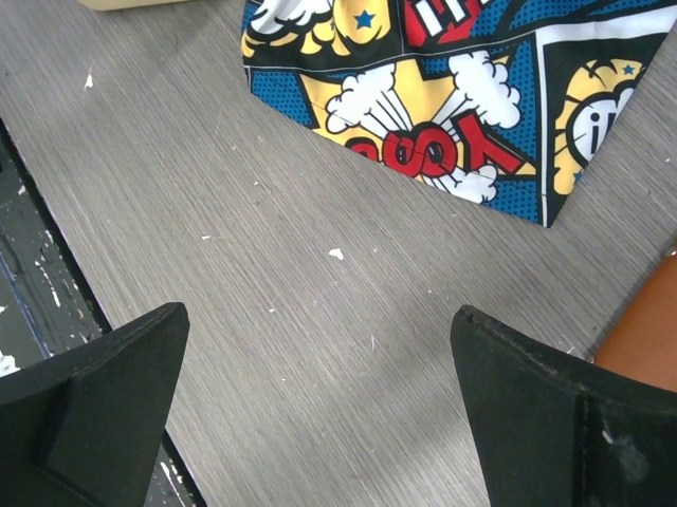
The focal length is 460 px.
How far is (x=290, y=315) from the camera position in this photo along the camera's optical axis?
0.323 m

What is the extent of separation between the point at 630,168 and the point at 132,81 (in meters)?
0.374

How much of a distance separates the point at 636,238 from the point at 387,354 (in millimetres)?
161

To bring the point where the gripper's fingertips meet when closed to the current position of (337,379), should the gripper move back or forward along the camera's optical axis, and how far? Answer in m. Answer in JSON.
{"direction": "forward", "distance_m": 0.160}

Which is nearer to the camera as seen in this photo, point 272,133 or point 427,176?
point 427,176

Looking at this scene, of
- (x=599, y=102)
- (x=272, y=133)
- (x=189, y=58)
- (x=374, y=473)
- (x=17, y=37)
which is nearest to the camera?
(x=599, y=102)

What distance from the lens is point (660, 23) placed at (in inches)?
10.30

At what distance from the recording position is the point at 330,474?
305 mm

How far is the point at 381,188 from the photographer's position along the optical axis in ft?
1.017

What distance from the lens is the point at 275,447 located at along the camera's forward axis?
0.319 meters

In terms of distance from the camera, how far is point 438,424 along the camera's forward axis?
11.32 inches

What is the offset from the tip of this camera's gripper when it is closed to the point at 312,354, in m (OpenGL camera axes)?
(-0.010, -0.050, -0.167)

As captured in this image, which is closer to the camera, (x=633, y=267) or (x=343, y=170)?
(x=633, y=267)

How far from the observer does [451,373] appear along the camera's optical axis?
0.943 feet

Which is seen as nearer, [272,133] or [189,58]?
[272,133]

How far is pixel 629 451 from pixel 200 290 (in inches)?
12.53

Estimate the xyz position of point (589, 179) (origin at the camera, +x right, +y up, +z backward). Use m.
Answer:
(0.148, 0.044, -0.272)

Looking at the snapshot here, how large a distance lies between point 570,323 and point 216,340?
0.784 ft

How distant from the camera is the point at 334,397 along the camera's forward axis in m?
0.309

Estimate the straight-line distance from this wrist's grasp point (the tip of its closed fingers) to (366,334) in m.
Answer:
0.163

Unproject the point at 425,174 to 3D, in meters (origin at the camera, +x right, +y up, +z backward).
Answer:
(0.056, 0.051, -0.299)

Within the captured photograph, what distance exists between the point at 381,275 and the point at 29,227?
1.076 ft

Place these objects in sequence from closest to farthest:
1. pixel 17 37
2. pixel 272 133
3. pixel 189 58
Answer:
1. pixel 272 133
2. pixel 189 58
3. pixel 17 37

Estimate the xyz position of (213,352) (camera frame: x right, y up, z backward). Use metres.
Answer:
(-0.094, -0.074, -0.340)

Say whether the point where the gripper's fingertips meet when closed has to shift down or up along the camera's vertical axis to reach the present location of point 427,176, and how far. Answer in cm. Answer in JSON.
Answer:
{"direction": "up", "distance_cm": 6.9}

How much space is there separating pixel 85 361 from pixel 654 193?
0.957 feet

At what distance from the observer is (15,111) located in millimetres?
423
